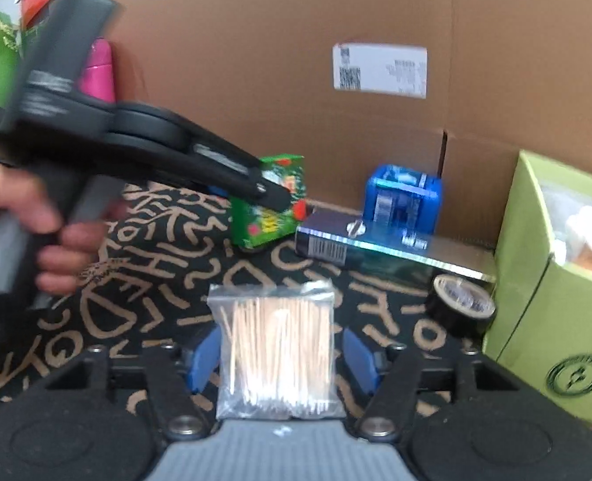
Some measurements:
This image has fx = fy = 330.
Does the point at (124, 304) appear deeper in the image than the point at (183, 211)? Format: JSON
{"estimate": false}
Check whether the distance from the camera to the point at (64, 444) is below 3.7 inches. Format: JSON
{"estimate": true}
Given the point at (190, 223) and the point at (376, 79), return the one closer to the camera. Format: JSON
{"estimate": "point at (376, 79)"}
